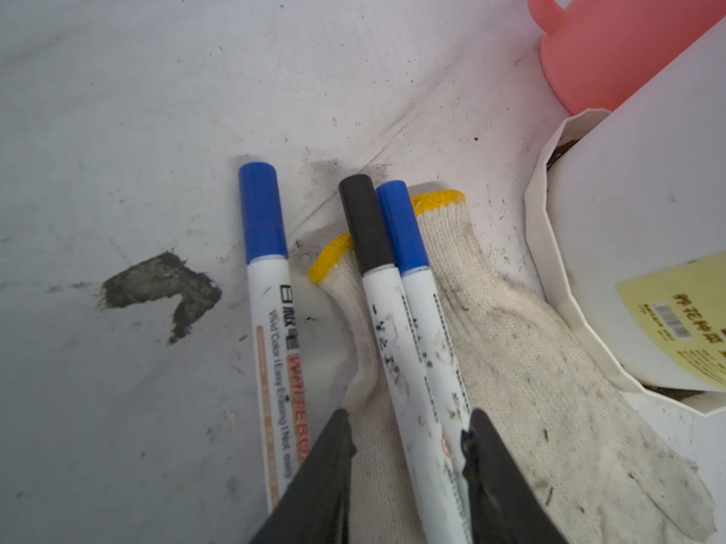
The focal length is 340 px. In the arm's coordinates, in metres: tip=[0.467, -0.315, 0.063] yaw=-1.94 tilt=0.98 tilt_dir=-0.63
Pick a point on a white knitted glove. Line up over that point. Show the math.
White knitted glove: at (542, 383)
Spot straight below the gripper: (381, 431)
Offset right in the image ≈ 0.070 m
Offset up in the image ≈ 0.015 m
Image right, in the arm's axes = (cos(yaw), sin(yaw)) = (cos(-1.94), sin(-1.94)) = (-0.361, -0.933)
Image up, in the arm's axes = (-sin(yaw), cos(yaw)) = (0.933, -0.361)
Move = offset right * image right + offset up * image up = 0.070 * (-0.361, -0.933) + 0.015 * (0.933, -0.361) = (-0.011, -0.071) m
Goal = tip + move = (0.467, -0.315) + (-0.011, -0.071) = (0.456, -0.386) m
Distance to move = sqrt((-0.011)^2 + (-0.071)^2) = 0.072 m
Already lined up (within 0.02 m)? 0.072 >= 0.02, so no
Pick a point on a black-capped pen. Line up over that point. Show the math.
Black-capped pen: at (393, 356)
Spot straight below the gripper: (381, 431)
Offset right in the image ≈ -0.001 m
Offset up in the image ≈ 0.020 m
Image right, in the arm's axes = (cos(yaw), sin(yaw)) = (cos(-1.94), sin(-1.94)) = (-0.361, -0.933)
Image up, in the arm's axes = (-sin(yaw), cos(yaw)) = (0.933, -0.361)
Move = offset right * image right + offset up * image up = -0.001 * (-0.361, -0.933) + 0.020 * (0.933, -0.361) = (0.019, -0.006) m
Goal = tip + move = (0.467, -0.315) + (0.019, -0.006) = (0.486, -0.321) m
Distance to move = sqrt(0.019^2 + (-0.006)^2) = 0.01992 m
Already lined up (within 0.02 m)? 0.01992 < 0.02, so yes
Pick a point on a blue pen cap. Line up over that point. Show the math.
Blue pen cap: at (261, 212)
Spot straight below the gripper: (381, 431)
Offset right in the image ≈ -0.050 m
Offset up in the image ≈ 0.064 m
Image right, in the arm's axes = (cos(yaw), sin(yaw)) = (cos(-1.94), sin(-1.94)) = (-0.361, -0.933)
Image up, in the arm's axes = (-sin(yaw), cos(yaw)) = (0.933, -0.361)
Move = offset right * image right + offset up * image up = -0.050 * (-0.361, -0.933) + 0.064 * (0.933, -0.361) = (0.078, 0.024) m
Goal = tip + move = (0.467, -0.315) + (0.078, 0.024) = (0.545, -0.291) m
Distance to move = sqrt(0.078^2 + 0.024^2) = 0.082 m
Already lined up (within 0.02 m)? 0.082 >= 0.02, so no
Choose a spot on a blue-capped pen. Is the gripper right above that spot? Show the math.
Blue-capped pen: at (439, 350)
Spot straight below the gripper: (381, 431)
Offset right in the image ≈ 0.016 m
Offset up in the image ≈ 0.023 m
Image right, in the arm's axes = (cos(yaw), sin(yaw)) = (cos(-1.94), sin(-1.94)) = (-0.361, -0.933)
Image up, in the arm's axes = (-sin(yaw), cos(yaw)) = (0.933, -0.361)
Move = offset right * image right + offset up * image up = 0.016 * (-0.361, -0.933) + 0.023 * (0.933, -0.361) = (0.016, -0.023) m
Goal = tip + move = (0.467, -0.315) + (0.016, -0.023) = (0.483, -0.338) m
Distance to move = sqrt(0.016^2 + (-0.023)^2) = 0.028 m
Lined up (within 0.02 m)? 0.028 >= 0.02, so no
